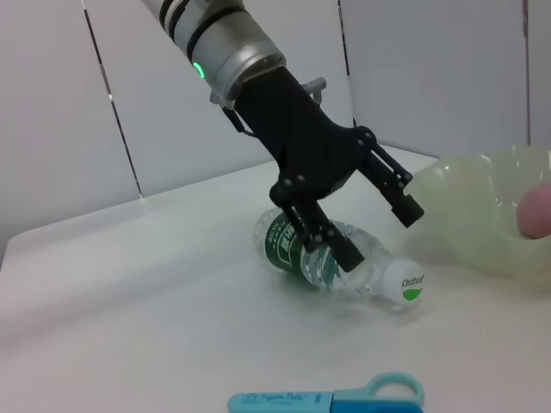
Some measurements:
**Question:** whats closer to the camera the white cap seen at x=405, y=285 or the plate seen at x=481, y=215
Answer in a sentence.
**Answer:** The nearer one is the white cap.

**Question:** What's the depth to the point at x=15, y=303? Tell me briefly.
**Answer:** Roughly 55.3 cm.

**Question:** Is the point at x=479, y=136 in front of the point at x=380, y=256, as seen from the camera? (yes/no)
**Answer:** No

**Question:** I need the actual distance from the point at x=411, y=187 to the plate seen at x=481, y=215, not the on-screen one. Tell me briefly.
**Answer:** About 8.1 cm apart.

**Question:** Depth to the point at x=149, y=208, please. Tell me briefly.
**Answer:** Roughly 77.8 cm from the viewpoint.

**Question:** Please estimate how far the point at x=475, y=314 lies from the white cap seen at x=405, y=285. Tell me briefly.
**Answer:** About 5.9 cm.

